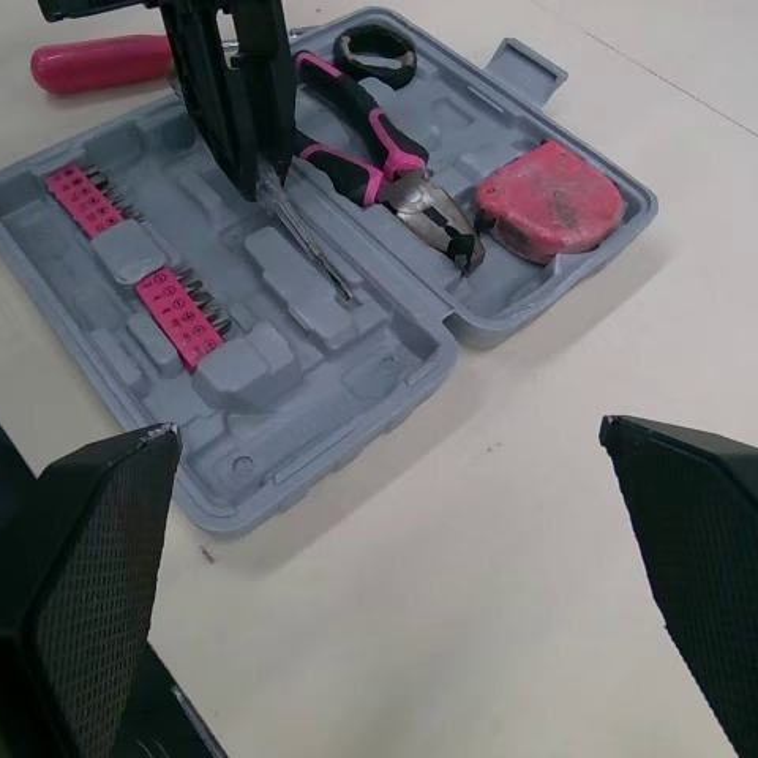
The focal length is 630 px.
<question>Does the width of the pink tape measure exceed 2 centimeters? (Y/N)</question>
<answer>Y</answer>
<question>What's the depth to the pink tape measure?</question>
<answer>28 centimeters</answer>
